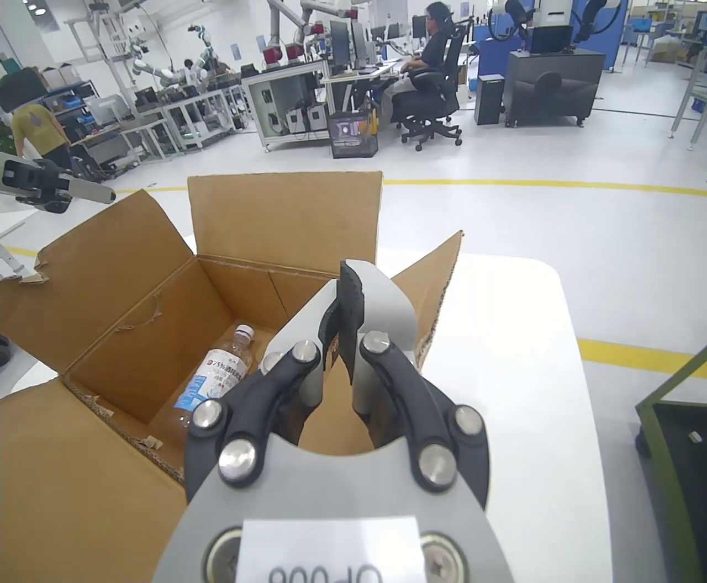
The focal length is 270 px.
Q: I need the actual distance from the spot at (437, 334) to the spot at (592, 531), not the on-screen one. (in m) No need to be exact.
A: 0.27 metres.
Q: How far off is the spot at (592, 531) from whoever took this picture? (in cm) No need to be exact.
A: 22 centimetres.
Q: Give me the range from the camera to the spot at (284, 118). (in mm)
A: 3235 millimetres.
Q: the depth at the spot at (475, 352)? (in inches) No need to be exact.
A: 15 inches.
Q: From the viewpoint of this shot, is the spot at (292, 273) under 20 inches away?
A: Yes.
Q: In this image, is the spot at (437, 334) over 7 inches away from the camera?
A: Yes.
